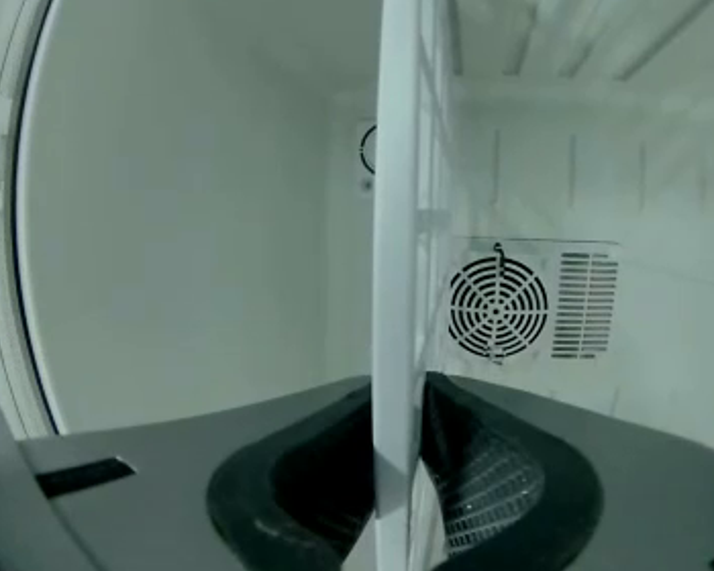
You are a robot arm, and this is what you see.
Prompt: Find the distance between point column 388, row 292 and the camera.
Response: 7.7 cm

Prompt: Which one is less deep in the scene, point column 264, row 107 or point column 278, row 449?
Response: Point column 278, row 449

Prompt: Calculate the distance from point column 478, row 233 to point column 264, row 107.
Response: 16.9 cm

